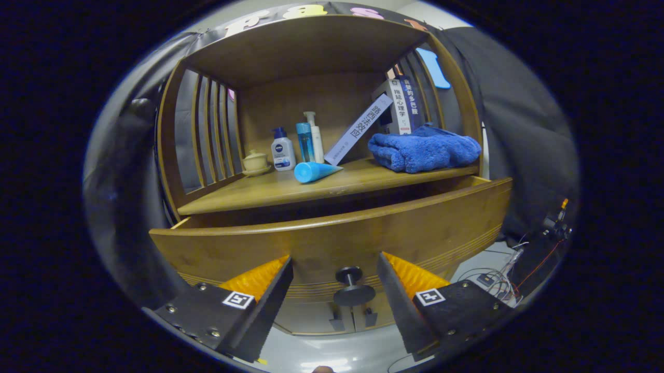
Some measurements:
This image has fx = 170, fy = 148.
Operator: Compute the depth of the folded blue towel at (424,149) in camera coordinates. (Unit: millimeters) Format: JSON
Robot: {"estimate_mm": 212}
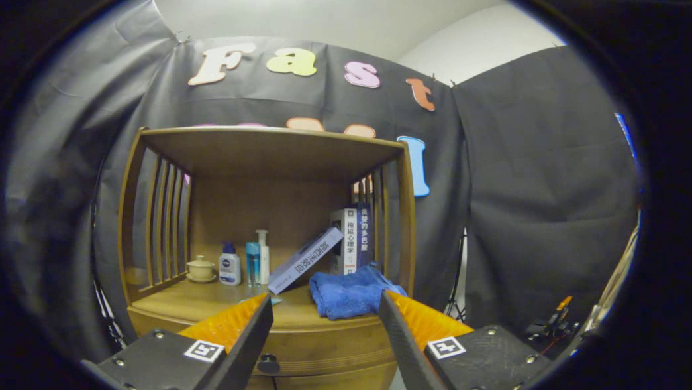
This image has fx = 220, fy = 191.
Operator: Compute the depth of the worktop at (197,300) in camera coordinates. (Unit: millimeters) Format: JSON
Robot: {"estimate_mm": 326}
